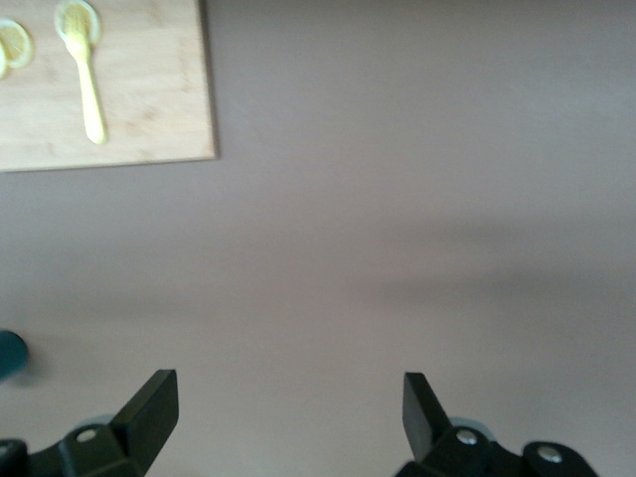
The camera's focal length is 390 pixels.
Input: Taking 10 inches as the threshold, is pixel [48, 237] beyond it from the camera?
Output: Yes.
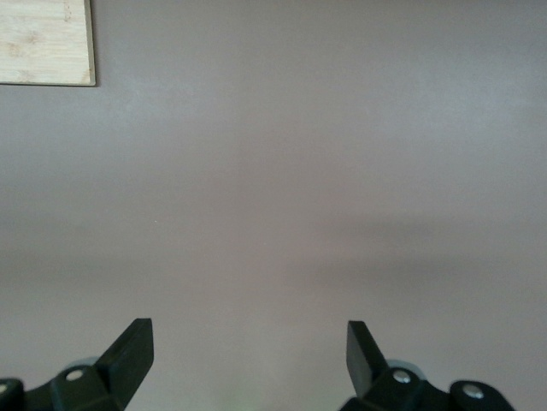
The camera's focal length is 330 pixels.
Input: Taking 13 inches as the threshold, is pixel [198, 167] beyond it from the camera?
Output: Yes.
